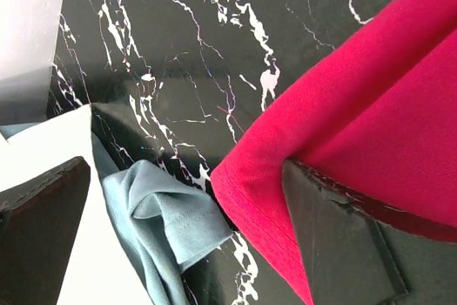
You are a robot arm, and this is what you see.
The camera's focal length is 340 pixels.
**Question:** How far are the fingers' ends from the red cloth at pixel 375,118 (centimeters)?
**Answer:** 7.6 centimeters

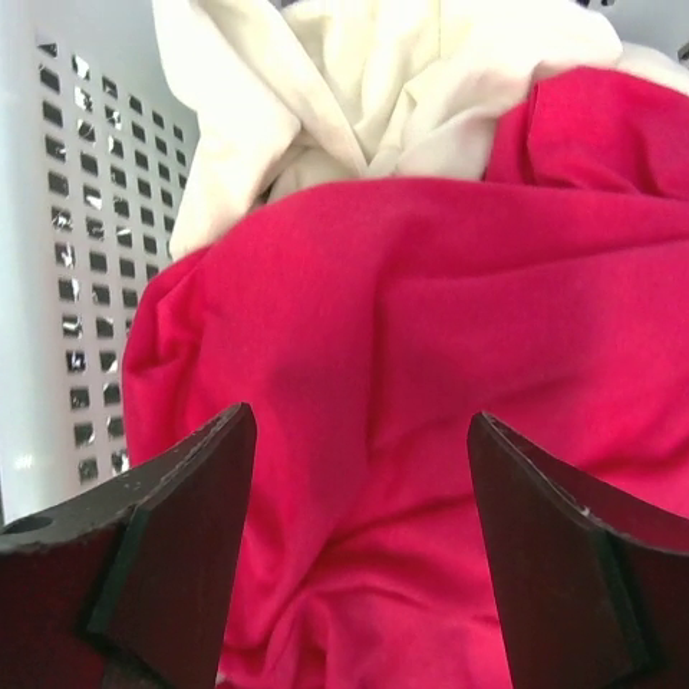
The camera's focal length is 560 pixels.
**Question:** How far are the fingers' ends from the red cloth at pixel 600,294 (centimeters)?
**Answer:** 7.7 centimeters

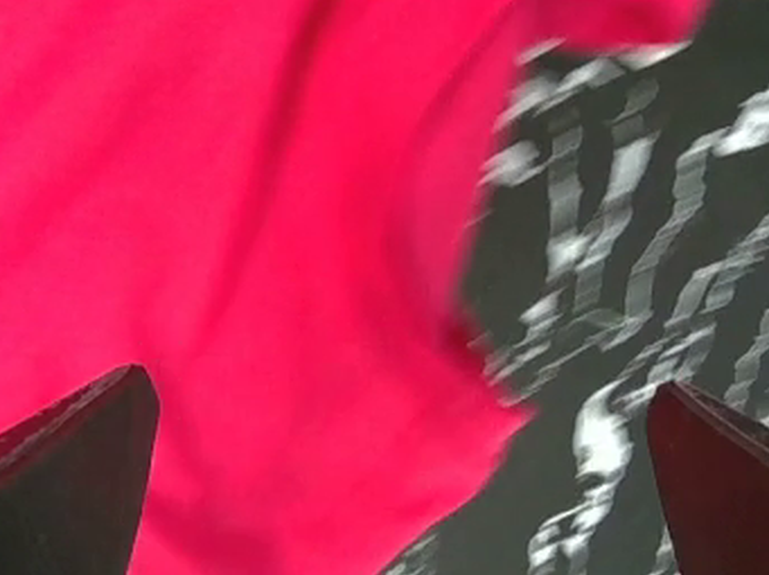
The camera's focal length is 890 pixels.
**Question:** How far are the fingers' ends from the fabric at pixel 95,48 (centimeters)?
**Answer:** 12.5 centimeters

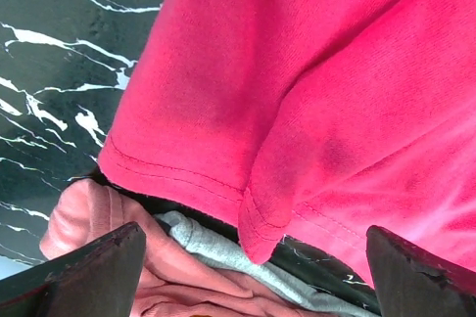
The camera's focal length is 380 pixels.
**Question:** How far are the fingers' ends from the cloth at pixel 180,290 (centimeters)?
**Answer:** 7.7 centimeters

